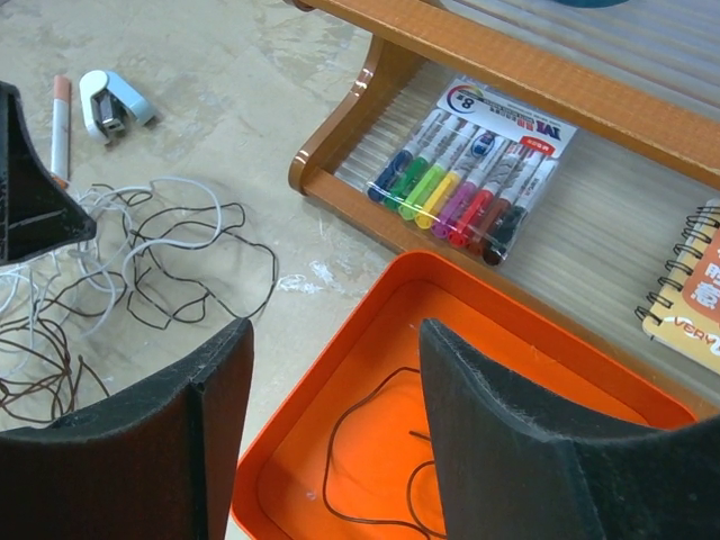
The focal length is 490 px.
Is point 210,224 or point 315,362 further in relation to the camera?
point 210,224

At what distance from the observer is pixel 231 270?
0.36 metres

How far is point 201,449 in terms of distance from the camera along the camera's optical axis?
91 mm

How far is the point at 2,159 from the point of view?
249 mm

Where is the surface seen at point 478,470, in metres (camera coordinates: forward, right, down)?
(0.086, 0.021, 0.035)

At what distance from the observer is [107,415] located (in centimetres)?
7.4

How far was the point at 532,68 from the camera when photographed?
20.4cm

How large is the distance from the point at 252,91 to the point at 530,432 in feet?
1.37

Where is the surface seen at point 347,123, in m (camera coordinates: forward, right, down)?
(0.360, -0.010, -0.108)

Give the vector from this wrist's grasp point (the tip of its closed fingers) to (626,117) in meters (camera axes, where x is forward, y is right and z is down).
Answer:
(0.042, 0.110, -0.076)

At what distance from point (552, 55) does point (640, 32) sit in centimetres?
4.1

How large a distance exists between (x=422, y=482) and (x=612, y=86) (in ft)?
0.76

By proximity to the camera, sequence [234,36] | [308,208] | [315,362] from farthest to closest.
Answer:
1. [234,36]
2. [308,208]
3. [315,362]

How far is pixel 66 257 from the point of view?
0.39 m

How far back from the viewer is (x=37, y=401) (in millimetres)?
344

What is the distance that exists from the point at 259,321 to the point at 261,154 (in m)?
0.14

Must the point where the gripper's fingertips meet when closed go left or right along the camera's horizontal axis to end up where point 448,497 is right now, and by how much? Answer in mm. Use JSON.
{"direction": "right", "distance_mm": 27}

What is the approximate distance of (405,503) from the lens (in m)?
0.29

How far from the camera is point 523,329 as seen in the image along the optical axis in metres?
0.30

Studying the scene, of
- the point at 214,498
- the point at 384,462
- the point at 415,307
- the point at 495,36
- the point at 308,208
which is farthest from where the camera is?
the point at 308,208

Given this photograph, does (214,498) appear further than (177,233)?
No

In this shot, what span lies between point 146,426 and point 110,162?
412 millimetres

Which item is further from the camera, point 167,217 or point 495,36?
point 167,217

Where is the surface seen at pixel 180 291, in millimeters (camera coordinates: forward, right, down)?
(363, -136, 17)

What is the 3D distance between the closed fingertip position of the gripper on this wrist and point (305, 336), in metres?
0.20

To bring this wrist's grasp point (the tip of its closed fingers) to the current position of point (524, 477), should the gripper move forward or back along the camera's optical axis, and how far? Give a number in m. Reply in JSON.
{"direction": "back", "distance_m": 0.084}

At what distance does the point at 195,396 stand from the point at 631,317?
0.985 feet
